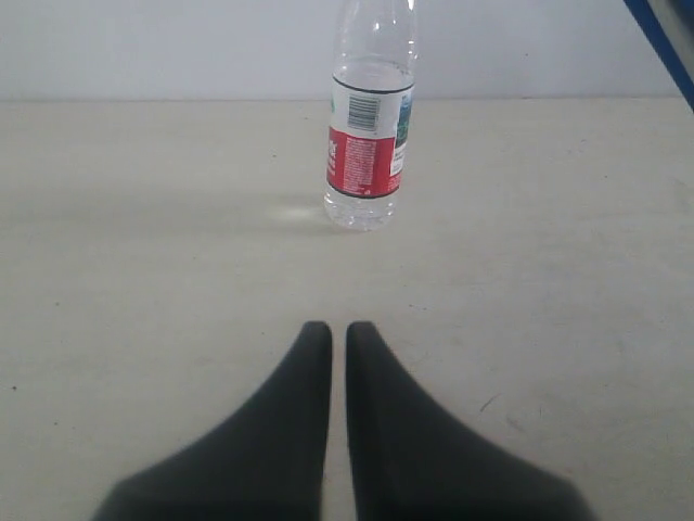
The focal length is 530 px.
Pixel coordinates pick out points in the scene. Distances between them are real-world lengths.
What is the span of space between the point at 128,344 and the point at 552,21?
1.915ft

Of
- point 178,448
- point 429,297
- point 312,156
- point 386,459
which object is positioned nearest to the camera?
point 386,459

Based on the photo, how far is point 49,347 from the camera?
1.028 feet

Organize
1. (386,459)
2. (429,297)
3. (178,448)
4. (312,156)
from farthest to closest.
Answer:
(312,156)
(429,297)
(178,448)
(386,459)

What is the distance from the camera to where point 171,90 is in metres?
0.621

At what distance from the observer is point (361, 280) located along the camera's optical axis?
1.263 feet

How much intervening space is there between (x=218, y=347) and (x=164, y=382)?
0.122ft

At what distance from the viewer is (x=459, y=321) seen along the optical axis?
363 mm

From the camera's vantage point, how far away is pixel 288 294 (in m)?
0.366

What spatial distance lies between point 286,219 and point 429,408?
0.366 metres

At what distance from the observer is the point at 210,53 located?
601mm

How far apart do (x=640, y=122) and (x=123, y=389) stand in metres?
0.643

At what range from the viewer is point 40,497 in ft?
0.800

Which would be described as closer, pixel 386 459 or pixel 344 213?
pixel 386 459

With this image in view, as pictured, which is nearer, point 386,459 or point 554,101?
point 386,459

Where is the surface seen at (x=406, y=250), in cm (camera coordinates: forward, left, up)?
(42.3, -4.9, -1.1)

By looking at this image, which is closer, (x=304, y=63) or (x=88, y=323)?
(x=88, y=323)

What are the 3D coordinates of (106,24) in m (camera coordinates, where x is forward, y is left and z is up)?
(0.568, 0.251, 0.223)

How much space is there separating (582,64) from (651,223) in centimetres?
28.5

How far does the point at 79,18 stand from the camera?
56.2 centimetres

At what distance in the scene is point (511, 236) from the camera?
0.448m

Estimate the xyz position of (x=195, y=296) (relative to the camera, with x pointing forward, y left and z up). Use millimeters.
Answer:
(357, 100, -40)

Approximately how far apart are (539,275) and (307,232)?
0.181 metres
